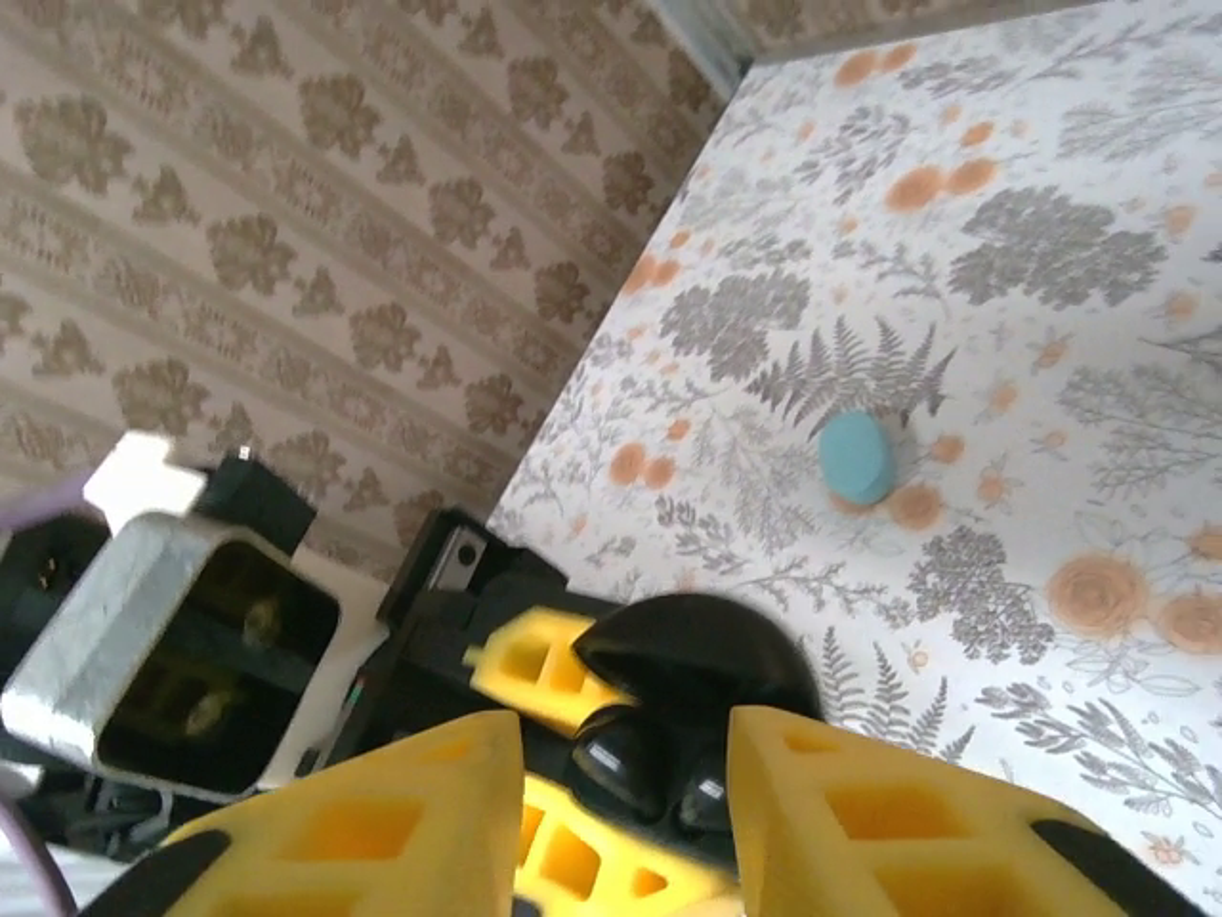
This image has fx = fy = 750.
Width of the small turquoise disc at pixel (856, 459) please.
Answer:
4.4 cm
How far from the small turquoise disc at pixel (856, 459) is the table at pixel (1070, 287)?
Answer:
16.0 cm
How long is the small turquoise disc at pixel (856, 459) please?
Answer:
6.3 cm
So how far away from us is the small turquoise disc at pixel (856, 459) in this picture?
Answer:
45.6 cm
